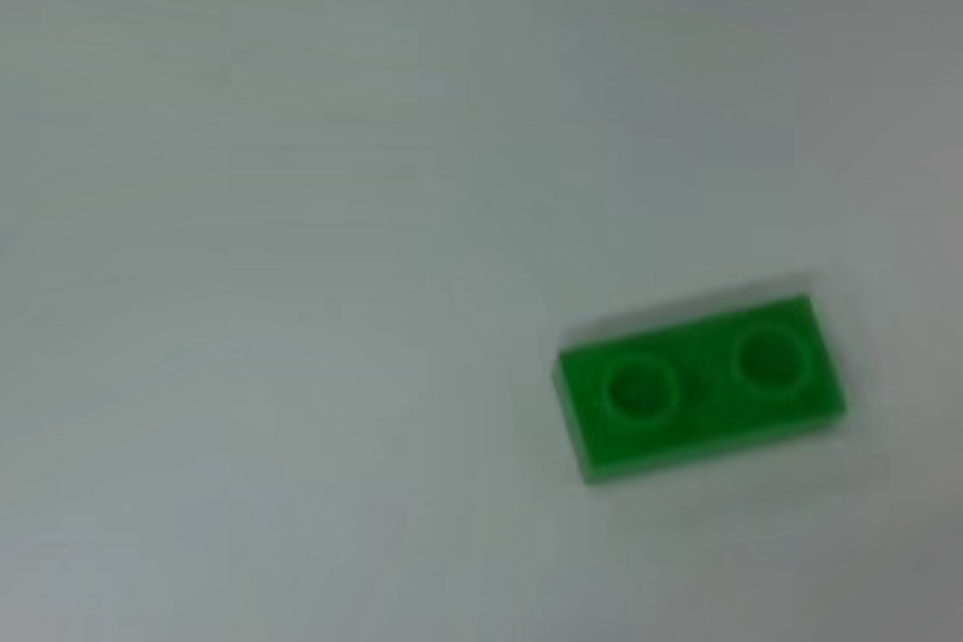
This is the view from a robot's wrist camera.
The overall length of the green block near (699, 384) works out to 4 centimetres.
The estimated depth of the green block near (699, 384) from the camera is 23 centimetres.
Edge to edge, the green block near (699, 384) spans 2 centimetres.
